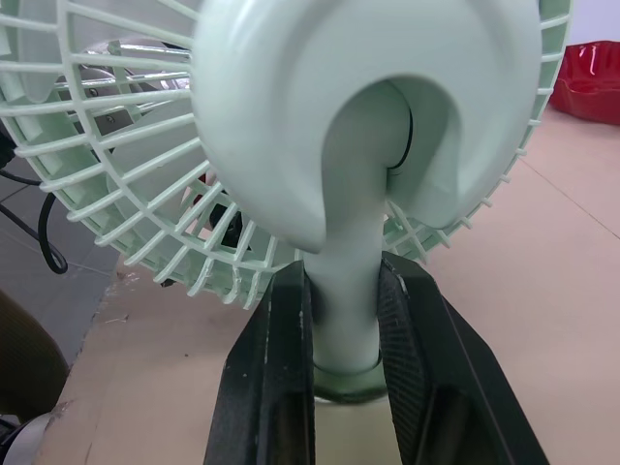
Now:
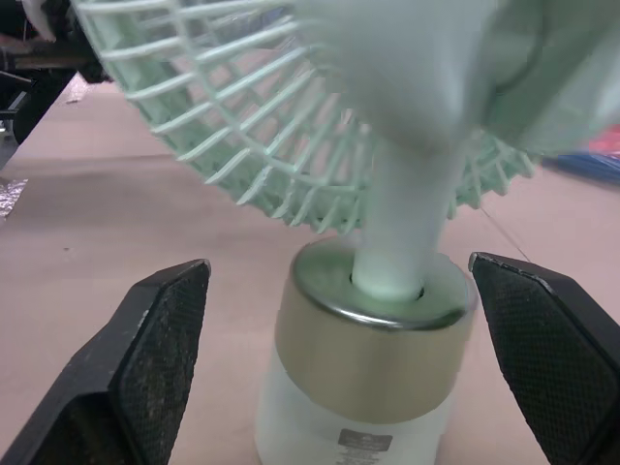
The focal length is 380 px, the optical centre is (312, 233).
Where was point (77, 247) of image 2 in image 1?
[196, 353]
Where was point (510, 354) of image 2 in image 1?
on the gripper
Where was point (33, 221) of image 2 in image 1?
[150, 322]
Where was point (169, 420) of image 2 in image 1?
on the gripper
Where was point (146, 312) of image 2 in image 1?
on the gripper
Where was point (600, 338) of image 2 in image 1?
on the gripper
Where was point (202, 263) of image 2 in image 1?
on the gripper
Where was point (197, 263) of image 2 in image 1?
on the gripper
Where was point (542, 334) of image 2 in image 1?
on the gripper
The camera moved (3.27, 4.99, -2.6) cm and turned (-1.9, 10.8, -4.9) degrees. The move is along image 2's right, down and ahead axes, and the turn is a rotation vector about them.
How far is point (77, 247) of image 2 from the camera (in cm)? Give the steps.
Same point in image 1: (196, 353)
Lens distortion: small
With the camera's turn undone = (196, 353) rotated by (1.9, -10.8, 4.9) degrees = (103, 334)
Parallax in y = 334 - 247 = 87 px
Pixels from centre = 334 - 233 = 101 px
Depth = (focal length * move down - pixels from centre * move ahead) / parallax = (380 * 4.99 - 101 * (-2.6)) / 87 = (1896.2 - (-262.6)) / 87 = 2158.8 / 87 = 24.8 cm
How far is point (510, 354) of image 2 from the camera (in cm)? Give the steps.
Same point in image 1: it moves with the camera, so can't triangulate
Depth: about 8.2 cm
